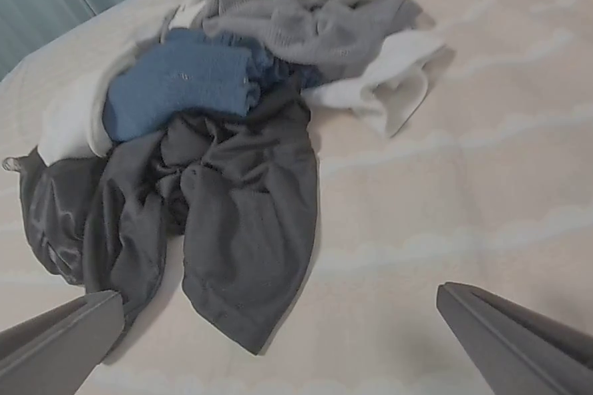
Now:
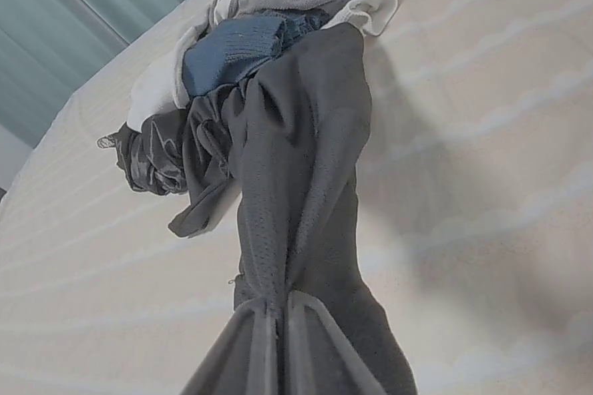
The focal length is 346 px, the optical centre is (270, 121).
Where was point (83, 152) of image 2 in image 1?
[5, 145]
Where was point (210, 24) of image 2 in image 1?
[161, 39]
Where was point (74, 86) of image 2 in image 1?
[32, 47]
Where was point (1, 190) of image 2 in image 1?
out of view
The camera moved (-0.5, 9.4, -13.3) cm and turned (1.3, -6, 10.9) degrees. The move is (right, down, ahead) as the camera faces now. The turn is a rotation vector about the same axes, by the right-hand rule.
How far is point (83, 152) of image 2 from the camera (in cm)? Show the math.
Same point in image 1: (5, 145)
Lens distortion: too large to triangulate
Estimated depth ~ 85.8 cm
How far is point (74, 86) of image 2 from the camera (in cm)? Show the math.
Same point in image 1: (32, 47)
Lens distortion: too large to triangulate
Estimated depth ~ 218.2 cm
